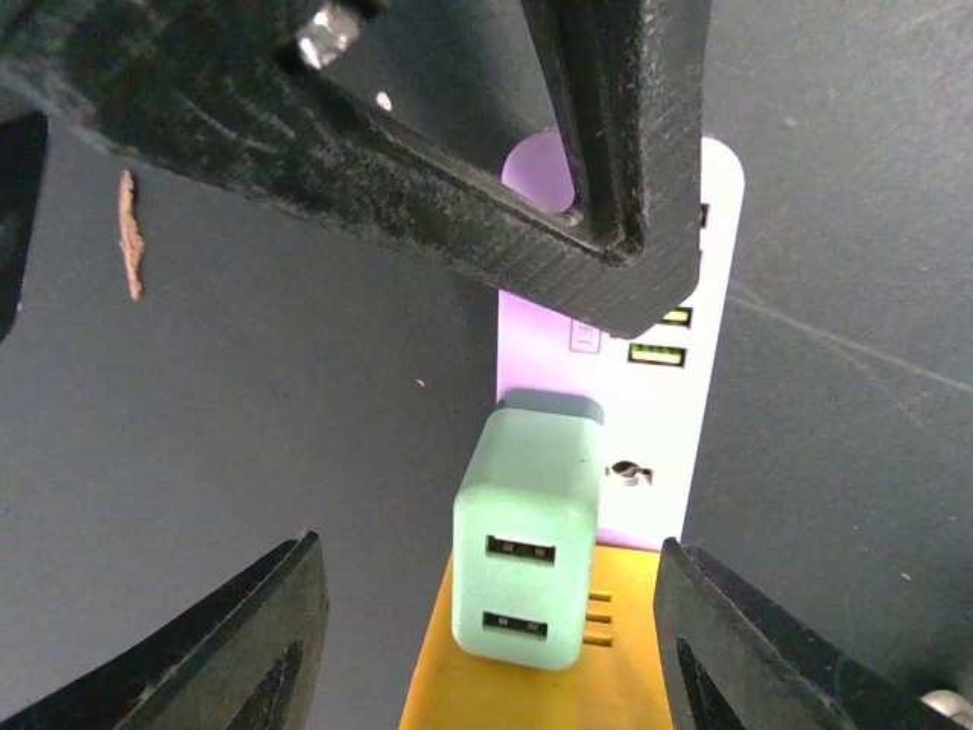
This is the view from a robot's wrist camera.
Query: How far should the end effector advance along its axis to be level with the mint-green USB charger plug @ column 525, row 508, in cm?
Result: 0.9 cm
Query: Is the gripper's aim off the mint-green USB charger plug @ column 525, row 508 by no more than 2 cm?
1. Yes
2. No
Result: 1
